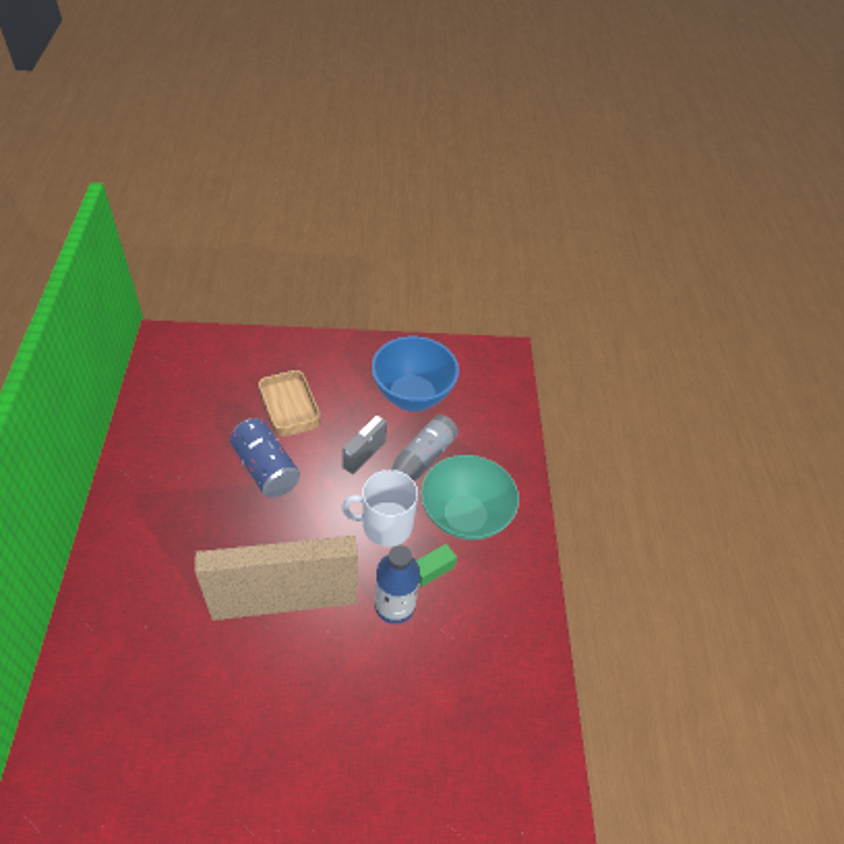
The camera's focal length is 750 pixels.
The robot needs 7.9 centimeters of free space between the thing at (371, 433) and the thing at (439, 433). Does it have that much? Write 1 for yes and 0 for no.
0
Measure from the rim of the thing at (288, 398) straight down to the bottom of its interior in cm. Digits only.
1.9
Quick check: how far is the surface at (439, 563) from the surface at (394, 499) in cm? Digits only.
13.9
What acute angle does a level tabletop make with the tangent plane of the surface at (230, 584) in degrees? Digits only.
90
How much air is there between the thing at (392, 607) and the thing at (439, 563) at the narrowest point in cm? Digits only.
1.8
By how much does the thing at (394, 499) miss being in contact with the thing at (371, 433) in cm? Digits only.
6.9
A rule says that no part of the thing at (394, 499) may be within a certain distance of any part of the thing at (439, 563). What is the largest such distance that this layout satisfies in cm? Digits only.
4.9
